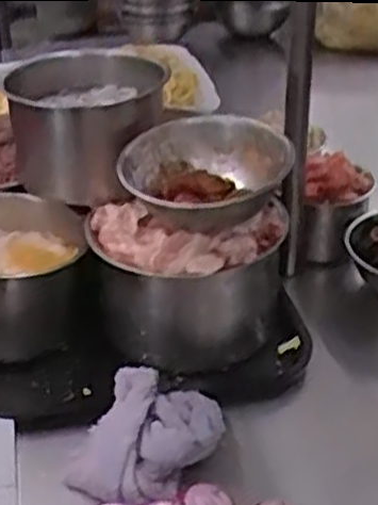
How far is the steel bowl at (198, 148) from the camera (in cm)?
74.1
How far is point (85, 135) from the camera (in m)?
0.800
